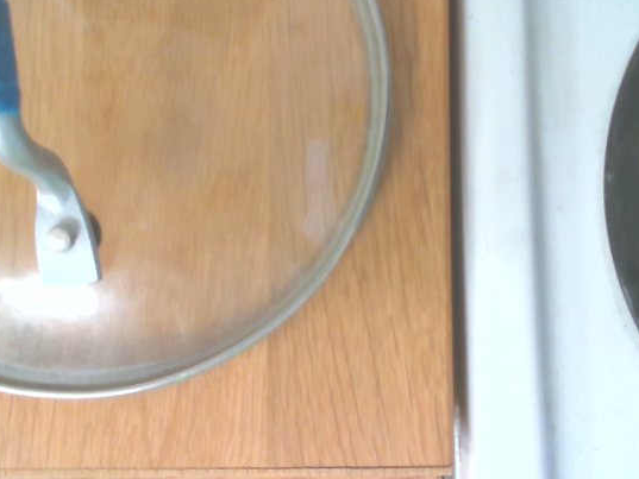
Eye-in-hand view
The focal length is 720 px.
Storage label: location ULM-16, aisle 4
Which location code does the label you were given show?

The label gives the location as ULM-16.

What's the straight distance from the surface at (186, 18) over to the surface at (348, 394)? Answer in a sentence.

I'd say 115 millimetres.

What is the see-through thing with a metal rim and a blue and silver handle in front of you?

A glass pan lid

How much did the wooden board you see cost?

I can't tell from the photo what the wooden board cost.

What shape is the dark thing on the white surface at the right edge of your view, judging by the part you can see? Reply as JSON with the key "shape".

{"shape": "round"}

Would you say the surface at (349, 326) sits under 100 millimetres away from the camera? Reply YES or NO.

NO

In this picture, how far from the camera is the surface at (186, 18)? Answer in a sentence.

It's roughly 204 millimetres from the lens.

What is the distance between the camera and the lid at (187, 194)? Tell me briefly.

204 millimetres from the camera.

